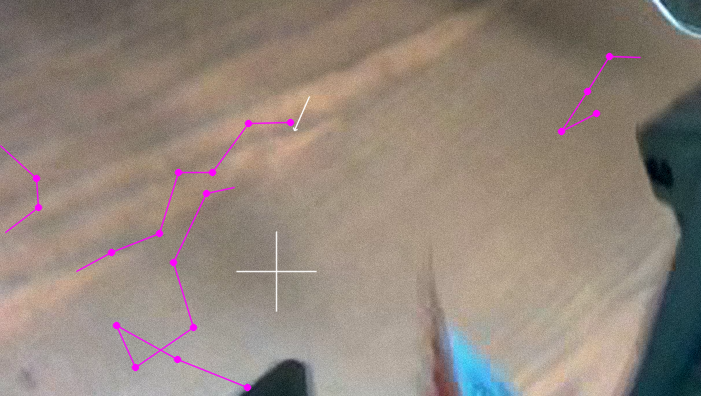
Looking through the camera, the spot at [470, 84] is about 40 centimetres away.
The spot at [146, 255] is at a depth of 33 centimetres.
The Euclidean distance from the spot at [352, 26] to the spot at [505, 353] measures 18 centimetres.
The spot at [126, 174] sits 33 centimetres from the camera.
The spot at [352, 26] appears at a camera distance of 38 centimetres.
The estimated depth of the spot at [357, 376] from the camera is 35 centimetres.
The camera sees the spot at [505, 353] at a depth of 38 centimetres.
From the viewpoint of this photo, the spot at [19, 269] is 31 centimetres away.
